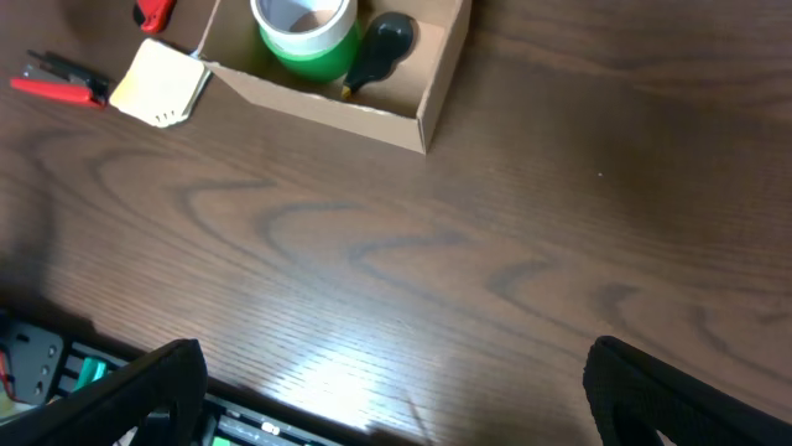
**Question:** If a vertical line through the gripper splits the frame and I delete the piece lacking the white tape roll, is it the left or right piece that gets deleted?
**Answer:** Right.

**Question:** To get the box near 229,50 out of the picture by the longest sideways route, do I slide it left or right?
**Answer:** Right.

